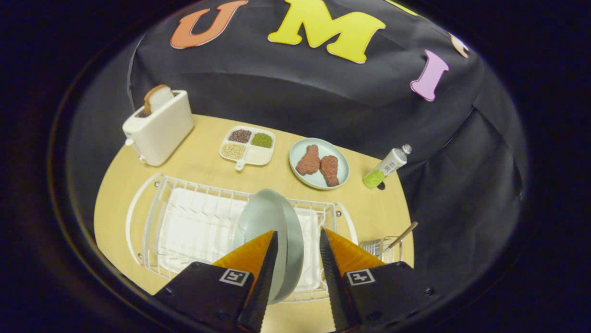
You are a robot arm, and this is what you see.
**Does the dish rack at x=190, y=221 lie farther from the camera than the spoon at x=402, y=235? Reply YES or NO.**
YES

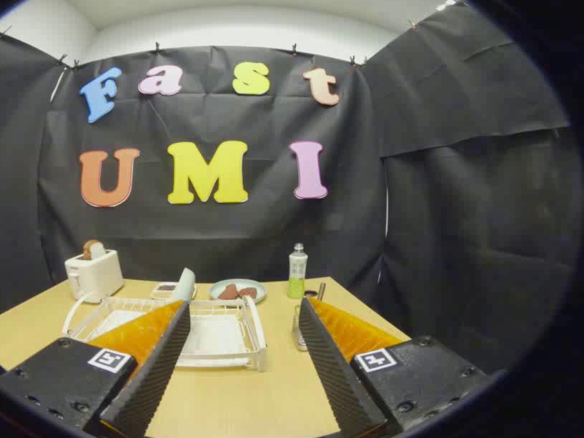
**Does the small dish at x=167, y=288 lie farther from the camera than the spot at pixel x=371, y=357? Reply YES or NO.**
YES

